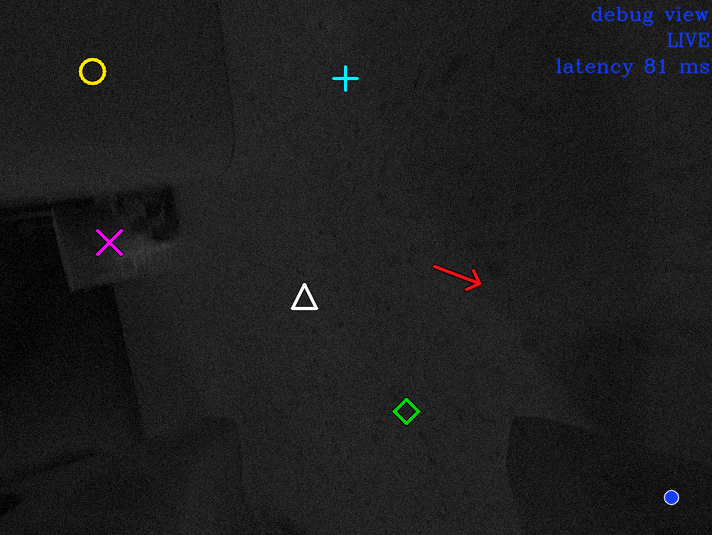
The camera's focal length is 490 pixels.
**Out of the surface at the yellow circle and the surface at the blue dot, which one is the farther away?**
The surface at the yellow circle.

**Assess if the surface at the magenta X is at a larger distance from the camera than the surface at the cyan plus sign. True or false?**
True.

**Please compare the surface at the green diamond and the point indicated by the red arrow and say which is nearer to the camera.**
The point indicated by the red arrow.

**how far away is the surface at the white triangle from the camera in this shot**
About 7.3 inches.

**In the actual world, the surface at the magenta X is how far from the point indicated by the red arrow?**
About 15.5 inches.

